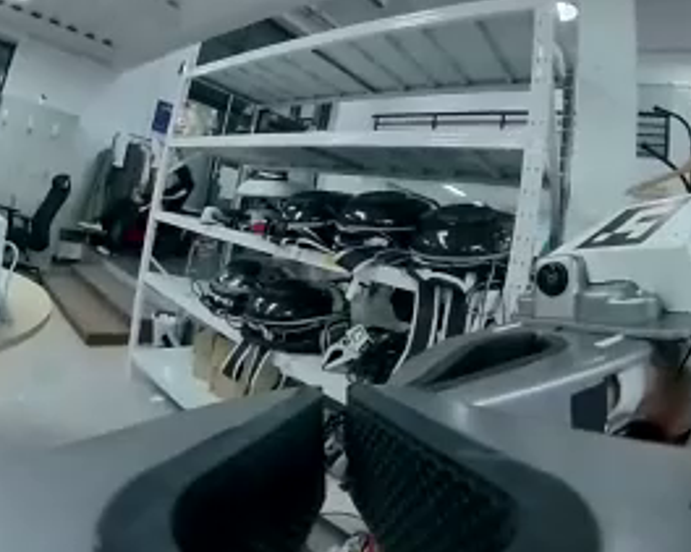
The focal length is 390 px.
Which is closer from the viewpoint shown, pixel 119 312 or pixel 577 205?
pixel 577 205

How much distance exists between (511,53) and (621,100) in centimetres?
48.8

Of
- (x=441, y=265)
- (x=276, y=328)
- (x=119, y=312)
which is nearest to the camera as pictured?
(x=441, y=265)

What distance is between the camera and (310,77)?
2.001 meters

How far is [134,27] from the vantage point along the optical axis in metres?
3.734

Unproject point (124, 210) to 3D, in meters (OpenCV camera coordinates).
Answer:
(-3.002, -0.808, 4.866)

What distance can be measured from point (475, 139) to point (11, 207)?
5415mm

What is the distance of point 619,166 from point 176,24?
424.3cm

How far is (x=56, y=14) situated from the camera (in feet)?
11.322

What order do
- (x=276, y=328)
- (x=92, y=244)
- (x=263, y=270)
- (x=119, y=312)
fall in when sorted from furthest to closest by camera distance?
(x=92, y=244) → (x=119, y=312) → (x=263, y=270) → (x=276, y=328)

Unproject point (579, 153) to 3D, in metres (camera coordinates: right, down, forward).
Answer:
(0.933, -0.456, 1.380)

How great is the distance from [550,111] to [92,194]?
572.7 centimetres

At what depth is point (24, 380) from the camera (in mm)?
1991

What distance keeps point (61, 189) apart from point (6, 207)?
3.308ft

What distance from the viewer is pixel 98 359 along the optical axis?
257.2cm

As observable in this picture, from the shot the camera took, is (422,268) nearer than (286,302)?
Yes

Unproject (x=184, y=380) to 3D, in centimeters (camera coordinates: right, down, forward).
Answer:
(-93.1, 63.5, 223.6)

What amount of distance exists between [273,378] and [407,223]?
31.79 inches

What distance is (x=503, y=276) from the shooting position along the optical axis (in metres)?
1.107

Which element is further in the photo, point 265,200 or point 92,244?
point 92,244

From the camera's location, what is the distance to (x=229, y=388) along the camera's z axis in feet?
6.807

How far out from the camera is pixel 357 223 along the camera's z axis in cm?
135.3

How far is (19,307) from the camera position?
949mm
